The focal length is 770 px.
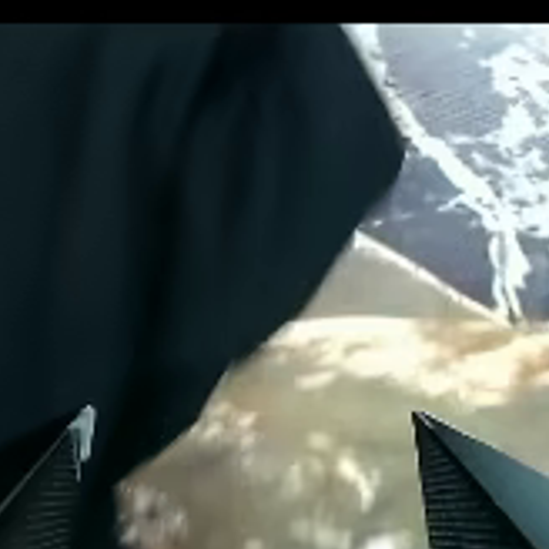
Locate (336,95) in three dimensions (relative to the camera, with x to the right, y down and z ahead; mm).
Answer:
(23, -67, 296)

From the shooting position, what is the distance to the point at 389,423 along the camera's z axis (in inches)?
10.66

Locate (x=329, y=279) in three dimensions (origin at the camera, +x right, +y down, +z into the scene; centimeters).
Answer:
(2.1, 0.2, 29.3)

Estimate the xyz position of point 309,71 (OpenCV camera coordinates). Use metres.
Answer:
(0.013, -0.076, 0.300)

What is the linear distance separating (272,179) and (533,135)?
9.4 cm

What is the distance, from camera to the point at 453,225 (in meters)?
0.278

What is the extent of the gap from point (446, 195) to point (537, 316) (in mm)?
53

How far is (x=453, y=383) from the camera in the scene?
0.894 ft

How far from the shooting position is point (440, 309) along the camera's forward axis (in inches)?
10.95

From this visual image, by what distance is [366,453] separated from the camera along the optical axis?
10.54 inches

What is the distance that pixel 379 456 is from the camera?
0.876 feet

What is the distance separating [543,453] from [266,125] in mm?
159

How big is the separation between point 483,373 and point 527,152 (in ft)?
0.252

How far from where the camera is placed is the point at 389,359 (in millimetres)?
279

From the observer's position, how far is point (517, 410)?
0.265 metres

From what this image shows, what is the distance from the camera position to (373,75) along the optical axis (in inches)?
11.44

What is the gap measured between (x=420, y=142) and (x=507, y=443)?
111 millimetres

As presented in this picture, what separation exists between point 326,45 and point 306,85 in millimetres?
16
